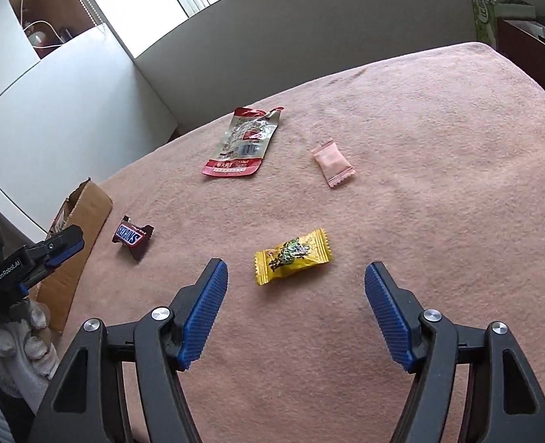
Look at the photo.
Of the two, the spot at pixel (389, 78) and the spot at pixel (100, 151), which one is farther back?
The spot at pixel (100, 151)
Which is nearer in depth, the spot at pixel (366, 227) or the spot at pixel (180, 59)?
The spot at pixel (366, 227)
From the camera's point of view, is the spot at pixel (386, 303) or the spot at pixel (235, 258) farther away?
The spot at pixel (235, 258)
